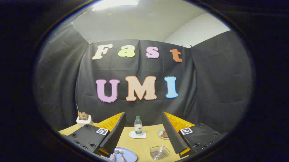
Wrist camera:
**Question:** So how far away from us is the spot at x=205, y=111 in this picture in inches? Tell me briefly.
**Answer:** The depth of the spot at x=205, y=111 is 23.8 inches.

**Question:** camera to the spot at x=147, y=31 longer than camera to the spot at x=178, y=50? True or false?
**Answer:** true

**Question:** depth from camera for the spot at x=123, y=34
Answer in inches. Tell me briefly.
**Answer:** The spot at x=123, y=34 appears at a camera distance of 67.7 inches.

